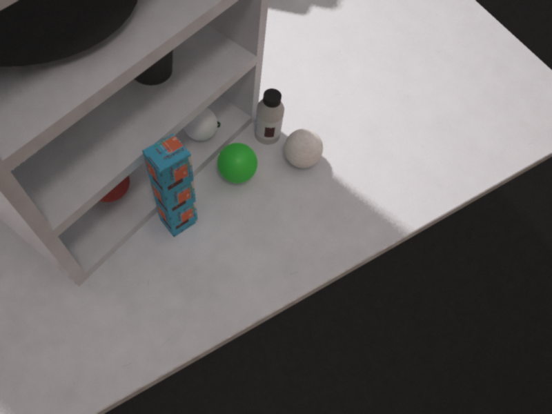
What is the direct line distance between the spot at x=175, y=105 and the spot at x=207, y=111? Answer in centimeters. roughly 11.9 centimeters
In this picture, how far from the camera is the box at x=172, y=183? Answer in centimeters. roughly 60.6 centimeters
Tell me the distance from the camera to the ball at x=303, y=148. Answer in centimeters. roughly 76.4 centimeters
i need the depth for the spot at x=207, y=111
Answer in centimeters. roughly 76.7 centimeters
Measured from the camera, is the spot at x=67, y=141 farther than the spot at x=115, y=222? no
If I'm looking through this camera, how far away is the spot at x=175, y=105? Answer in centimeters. roughly 65.3 centimeters
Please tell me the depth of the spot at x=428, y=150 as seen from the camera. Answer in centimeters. roughly 86.5 centimeters
